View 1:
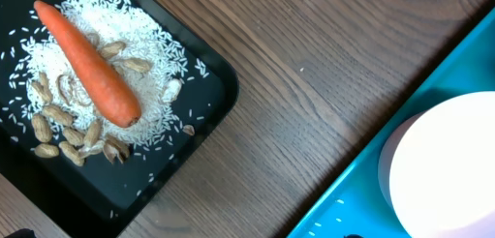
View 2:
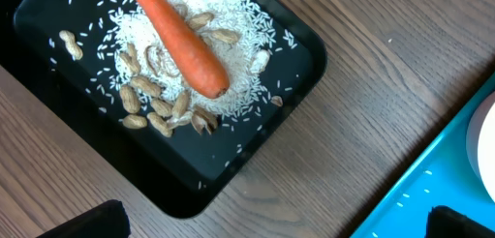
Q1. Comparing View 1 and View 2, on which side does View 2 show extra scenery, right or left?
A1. left

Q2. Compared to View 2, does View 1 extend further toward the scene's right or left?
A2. right

